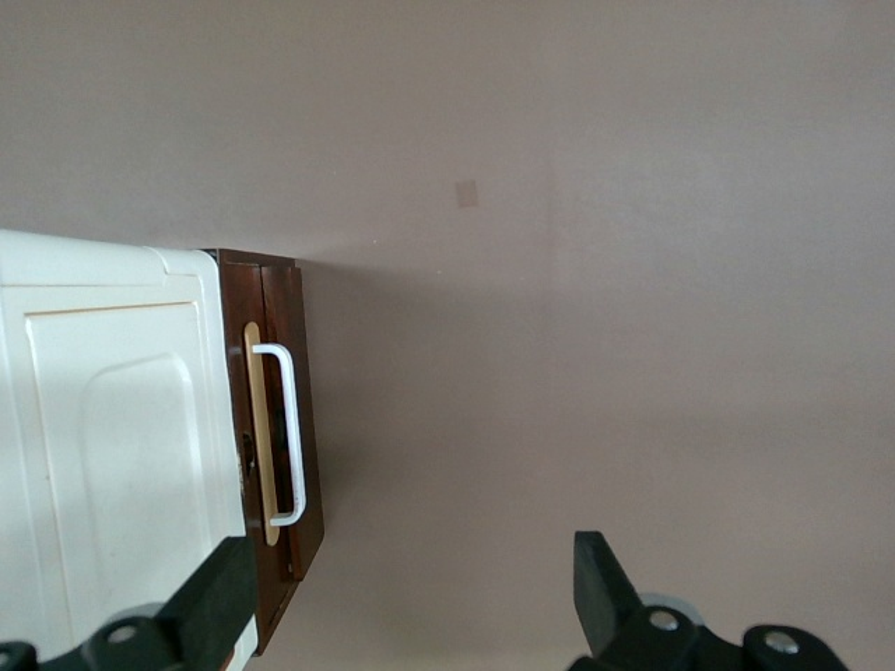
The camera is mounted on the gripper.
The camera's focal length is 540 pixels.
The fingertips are 0.475 meters off the floor.
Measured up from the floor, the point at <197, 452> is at 0.265 meters.
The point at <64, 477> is 0.391 meters above the floor.
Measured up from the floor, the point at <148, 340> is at 0.308 meters.
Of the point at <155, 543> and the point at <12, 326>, the point at <155, 543> is lower.
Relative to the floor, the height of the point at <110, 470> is 0.358 meters.
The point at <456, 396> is 0.000 meters above the floor.
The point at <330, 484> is 0.000 meters above the floor.
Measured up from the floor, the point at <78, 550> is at 0.390 meters.
